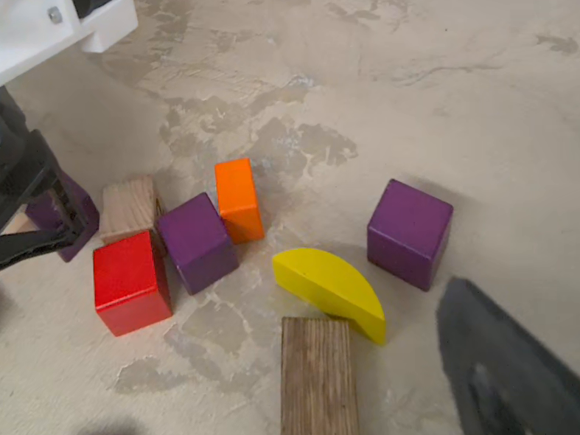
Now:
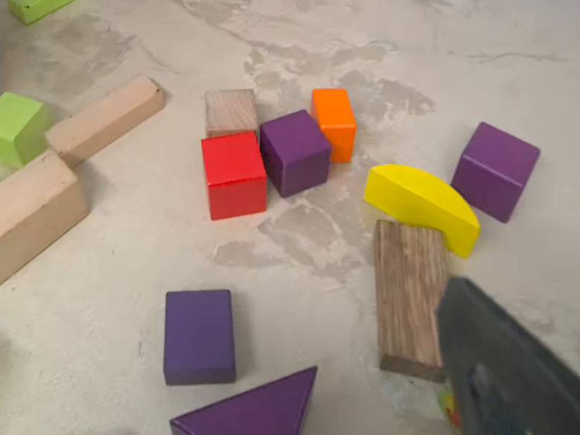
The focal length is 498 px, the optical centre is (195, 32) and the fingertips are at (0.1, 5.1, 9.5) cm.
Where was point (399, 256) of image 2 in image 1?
[302, 364]
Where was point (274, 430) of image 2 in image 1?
out of view
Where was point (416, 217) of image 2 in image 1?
[323, 307]
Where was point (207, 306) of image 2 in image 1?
out of view
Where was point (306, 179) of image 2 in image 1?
[212, 272]
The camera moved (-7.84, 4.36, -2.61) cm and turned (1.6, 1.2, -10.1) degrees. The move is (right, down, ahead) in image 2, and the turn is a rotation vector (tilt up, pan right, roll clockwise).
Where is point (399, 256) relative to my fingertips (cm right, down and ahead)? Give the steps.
Match in image 1: (302, 364)
Lens distortion: small
With the camera's turn undone = (302, 364) rotated by (-1.6, -1.2, 10.1) degrees = (231, 396)
Parallax in x = 231 - 399 = -168 px
Pixels from centre = 231 - 195 = 36 px
Depth = (focal length * move right - pixels from centre * move ahead) / parallax = (498 * (-7.84) - 36 * (-2.61)) / (-168) = (-3904.32 - (-93.96)) / (-168) = -3810.36 / (-168) = 22.7 cm
Right of the camera ~ 9.3 cm
Down from the camera ~ 9.5 cm
From the fingertips = (right, down, depth) - fingertips = (9.3, 9.5, 22.7) - (0.1, 5.1, 9.5) = (9.2, 4.4, 13.2) cm
Would the fingertips close on that exact spot? no
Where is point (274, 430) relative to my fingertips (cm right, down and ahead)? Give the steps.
Match in image 1: out of view, so can't triangulate
Depth by eye ~ 17.4 cm
Right of the camera ~ 2.8 cm
Down from the camera ~ 13.0 cm
From the fingertips = (right, down, depth) - fingertips = (2.8, 13.0, 17.4) - (0.1, 5.1, 9.5) = (2.7, 7.9, 7.9) cm
Would the fingertips close on that exact spot? no
